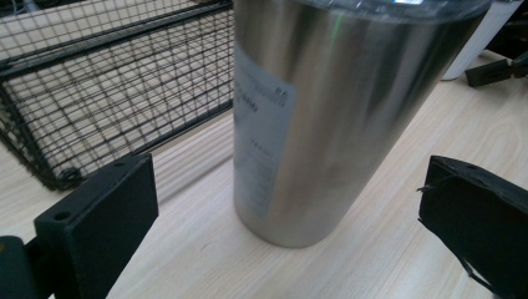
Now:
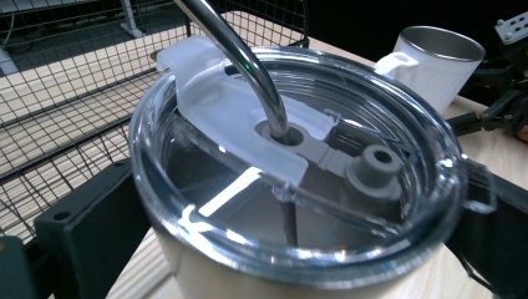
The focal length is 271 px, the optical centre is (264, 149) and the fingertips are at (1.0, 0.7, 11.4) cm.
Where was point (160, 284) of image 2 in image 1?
[207, 173]
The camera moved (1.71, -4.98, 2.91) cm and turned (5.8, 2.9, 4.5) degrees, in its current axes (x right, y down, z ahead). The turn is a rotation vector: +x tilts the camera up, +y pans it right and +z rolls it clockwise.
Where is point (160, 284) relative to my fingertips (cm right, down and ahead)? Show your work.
Same point in image 1: (207, 173)
Lens distortion: small
Corrected for the turn = (207, 173) rotated by (-5.8, -2.9, -4.5) degrees = (195, 207)
Parallax in y = 207 - 284 = -77 px
Pixels from centre = 207 - 149 = 58 px
Depth = (focal length × move down - pixels from centre × move ahead) / parallax = (271 × (-4.98) - 58 × 2.91) / (-77) = (-1349.58 - 168.78) / (-77) = -1518.36 / (-77) = 19.7 cm
Right of the camera = (x - centre x) × depth / focal length = (160 - 264) × 19.7 / 271 = -7.6 cm
Down from the camera = (y - centre y) × depth / focal length = (284 - 149) × 19.7 / 271 = 9.8 cm
Offset = (right, down, depth) - fingertips = (-7.6, 9.8, 19.7) - (1.0, 0.7, 11.4) = (-8.6, 9.1, 8.3) cm
Between the fingers? no
